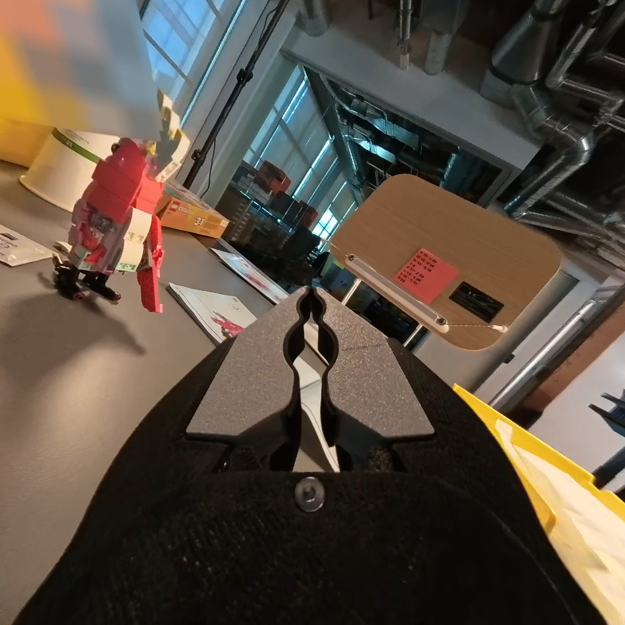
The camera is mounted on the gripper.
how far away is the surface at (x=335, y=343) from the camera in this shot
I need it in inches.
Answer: The camera is 3.7 inches from the surface at (x=335, y=343).
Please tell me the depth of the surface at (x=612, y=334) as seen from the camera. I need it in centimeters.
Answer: Somewhere near 216.2 centimeters.
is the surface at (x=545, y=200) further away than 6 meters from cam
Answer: No.
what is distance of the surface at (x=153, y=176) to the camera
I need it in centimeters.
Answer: Looks like 19.8 centimeters.
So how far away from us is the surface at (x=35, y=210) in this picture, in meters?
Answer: It's about 0.284 meters away.
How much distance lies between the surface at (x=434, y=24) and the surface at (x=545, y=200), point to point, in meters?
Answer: My estimate is 2.003 meters.
